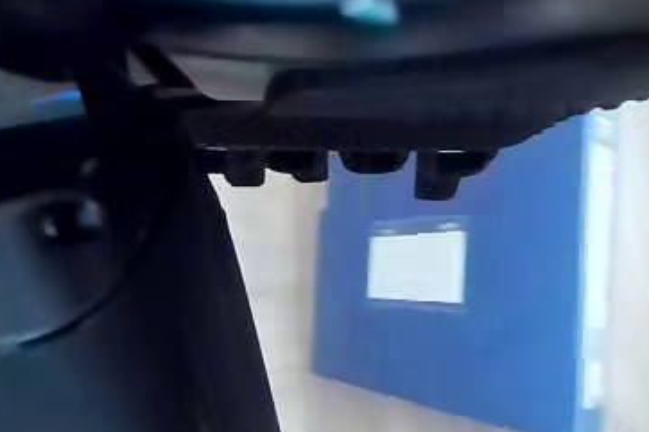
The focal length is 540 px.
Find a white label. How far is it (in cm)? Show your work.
Pixel: (415, 267)
Edge pixels: (416, 233), (416, 302)
Size in the image = 302 - 233 = 69 px
Physical size ≈ 4.0 cm
Depth = focal length · physical size / size in the image = 540 · 4.0 / 69 = 31.3 cm
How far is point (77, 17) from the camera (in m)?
0.047
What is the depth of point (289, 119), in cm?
6.5
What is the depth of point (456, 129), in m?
0.068
